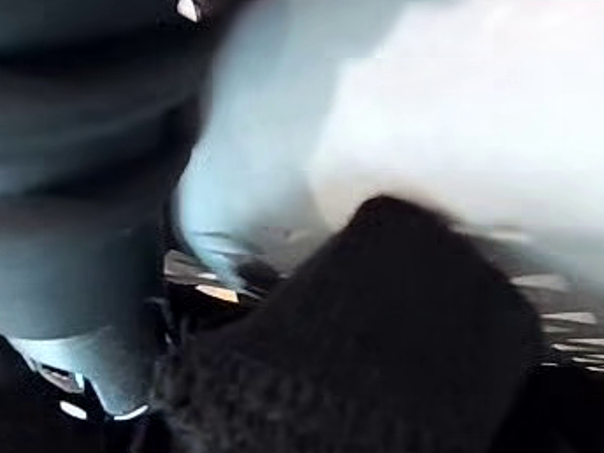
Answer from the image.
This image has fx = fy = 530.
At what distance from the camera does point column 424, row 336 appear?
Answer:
It's about 0.062 m away.
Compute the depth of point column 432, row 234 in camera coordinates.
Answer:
Roughly 0.071 m from the viewpoint.
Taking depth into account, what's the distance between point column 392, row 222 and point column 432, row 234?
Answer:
The distance is about 0.005 m.
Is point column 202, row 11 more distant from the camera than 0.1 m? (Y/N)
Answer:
N
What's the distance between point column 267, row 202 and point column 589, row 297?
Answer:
About 0.046 m.
